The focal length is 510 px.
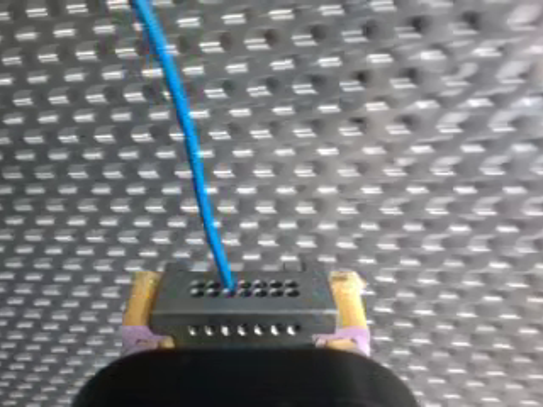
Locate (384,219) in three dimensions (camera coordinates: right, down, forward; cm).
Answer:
(5.3, 0.8, 24.6)

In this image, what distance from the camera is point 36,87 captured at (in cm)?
24.2

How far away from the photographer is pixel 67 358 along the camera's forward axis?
33.0 centimetres

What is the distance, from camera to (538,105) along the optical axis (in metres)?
0.21

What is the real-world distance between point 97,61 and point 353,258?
155 millimetres

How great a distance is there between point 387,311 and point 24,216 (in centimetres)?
20.6

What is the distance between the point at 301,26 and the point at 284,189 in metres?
0.07

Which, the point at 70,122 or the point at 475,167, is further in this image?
the point at 70,122

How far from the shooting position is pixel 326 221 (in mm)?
252

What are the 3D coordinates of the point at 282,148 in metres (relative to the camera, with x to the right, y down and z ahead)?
(0.005, -0.025, 0.237)

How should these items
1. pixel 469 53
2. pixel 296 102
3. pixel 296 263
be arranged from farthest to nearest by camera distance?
1. pixel 296 263
2. pixel 296 102
3. pixel 469 53

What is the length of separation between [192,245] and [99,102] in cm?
8.8

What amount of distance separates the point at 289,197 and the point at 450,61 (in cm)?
9.1

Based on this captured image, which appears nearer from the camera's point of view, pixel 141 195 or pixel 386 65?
pixel 386 65

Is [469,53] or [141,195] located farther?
[141,195]

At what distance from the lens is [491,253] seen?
0.24m

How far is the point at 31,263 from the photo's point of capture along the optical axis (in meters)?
0.30

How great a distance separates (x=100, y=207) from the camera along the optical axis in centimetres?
27.1

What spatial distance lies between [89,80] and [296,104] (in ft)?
0.32

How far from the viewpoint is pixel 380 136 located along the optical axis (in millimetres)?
226

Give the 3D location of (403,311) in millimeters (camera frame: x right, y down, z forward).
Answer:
(68, 56, 270)

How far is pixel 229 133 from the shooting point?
0.24 m

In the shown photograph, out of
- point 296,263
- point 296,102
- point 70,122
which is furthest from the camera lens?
point 296,263
